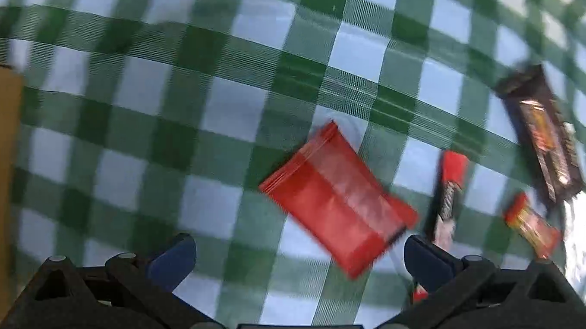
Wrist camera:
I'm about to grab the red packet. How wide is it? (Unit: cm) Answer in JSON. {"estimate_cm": 5.2}
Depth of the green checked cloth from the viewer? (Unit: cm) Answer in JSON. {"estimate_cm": 18.1}
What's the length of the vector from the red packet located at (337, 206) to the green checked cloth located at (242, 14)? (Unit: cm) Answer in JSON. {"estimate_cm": 13.0}
